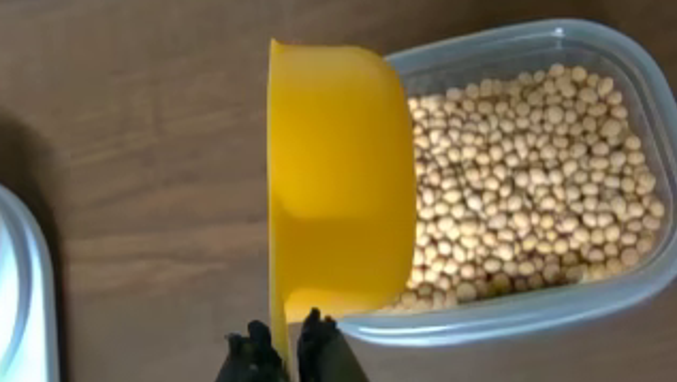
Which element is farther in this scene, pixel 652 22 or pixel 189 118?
pixel 189 118

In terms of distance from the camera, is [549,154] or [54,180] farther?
[54,180]

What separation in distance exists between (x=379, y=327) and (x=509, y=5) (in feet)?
0.64

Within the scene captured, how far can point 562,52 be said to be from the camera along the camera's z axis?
296mm

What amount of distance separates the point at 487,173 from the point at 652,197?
0.204 feet

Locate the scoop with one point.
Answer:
(340, 180)

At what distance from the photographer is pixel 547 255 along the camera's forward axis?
11.24 inches

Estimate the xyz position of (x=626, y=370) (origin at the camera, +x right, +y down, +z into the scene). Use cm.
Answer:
(12.7, 7.9, 32.7)

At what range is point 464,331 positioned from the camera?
27.5 centimetres

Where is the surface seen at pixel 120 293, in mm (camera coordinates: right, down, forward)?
(-121, 57, 379)

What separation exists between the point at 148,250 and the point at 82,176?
0.212ft

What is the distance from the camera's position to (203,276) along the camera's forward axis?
373 millimetres

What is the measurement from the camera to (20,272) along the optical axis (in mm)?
358

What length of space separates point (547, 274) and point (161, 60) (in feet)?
0.82

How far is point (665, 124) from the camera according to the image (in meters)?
0.28

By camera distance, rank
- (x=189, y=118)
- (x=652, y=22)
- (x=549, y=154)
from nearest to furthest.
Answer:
(x=549, y=154)
(x=652, y=22)
(x=189, y=118)

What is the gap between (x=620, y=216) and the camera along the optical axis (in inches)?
11.18

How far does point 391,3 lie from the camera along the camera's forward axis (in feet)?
1.26
